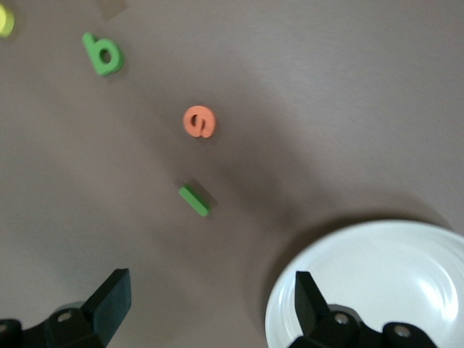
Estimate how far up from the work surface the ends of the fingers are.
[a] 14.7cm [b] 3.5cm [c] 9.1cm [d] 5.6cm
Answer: c
